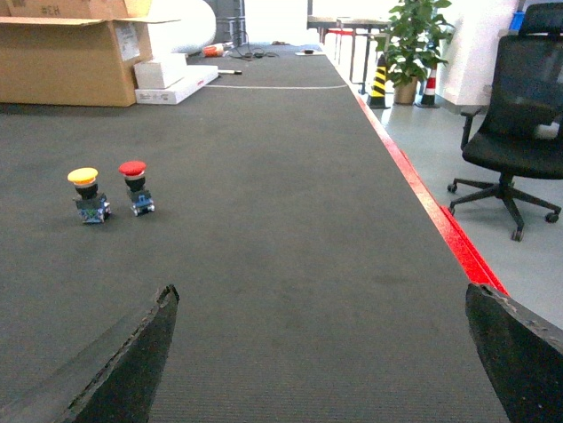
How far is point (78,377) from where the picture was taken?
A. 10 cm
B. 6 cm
B
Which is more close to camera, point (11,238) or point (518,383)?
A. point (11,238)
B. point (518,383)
B
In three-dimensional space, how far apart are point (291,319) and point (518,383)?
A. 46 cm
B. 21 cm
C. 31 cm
C
